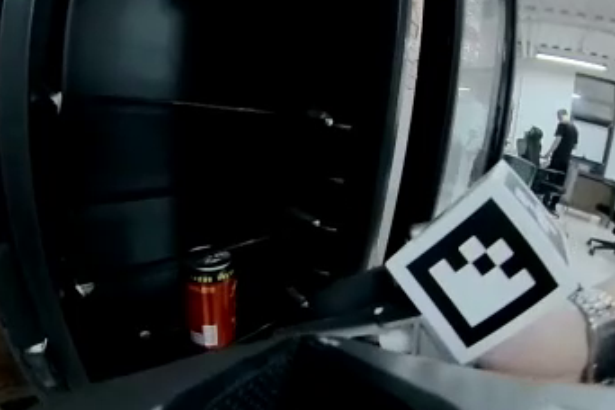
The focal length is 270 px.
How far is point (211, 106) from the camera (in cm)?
46.0
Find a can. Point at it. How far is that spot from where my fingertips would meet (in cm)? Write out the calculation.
Where the fingertips would meet: at (312, 331), depth ≈ 11.0 cm
Can: at (213, 299), depth ≈ 29.0 cm
Ahead = object depth - fingertip depth = 29.0 - 11.0 = 18.0 cm
Right of the fingertips ≈ -9.8 cm
Down from the fingertips ≈ 5.1 cm
Total distance = sqrt(ahead^2 + right^2 + down^2) = sqrt(18.0^2 + (-9.8)^2 + 5.1^2) = 21.1 cm
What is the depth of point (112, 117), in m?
0.356
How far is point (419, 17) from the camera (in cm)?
25.8
